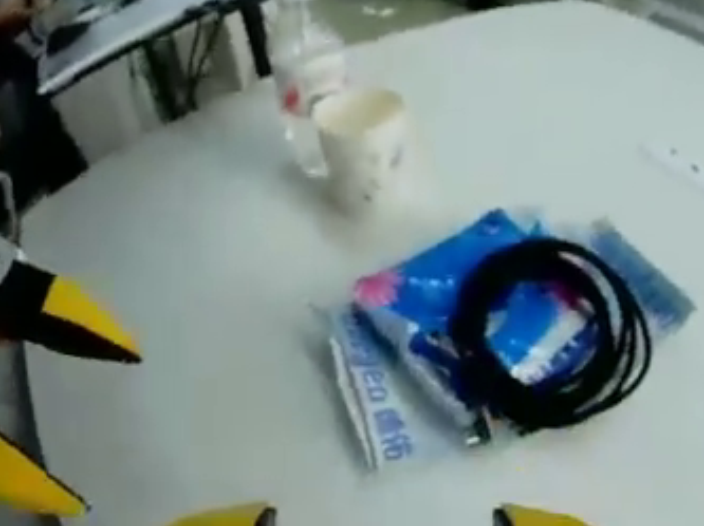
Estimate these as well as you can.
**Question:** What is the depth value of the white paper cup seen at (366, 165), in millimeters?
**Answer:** about 301 mm

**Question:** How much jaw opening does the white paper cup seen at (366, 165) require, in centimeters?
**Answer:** about 5.9 cm

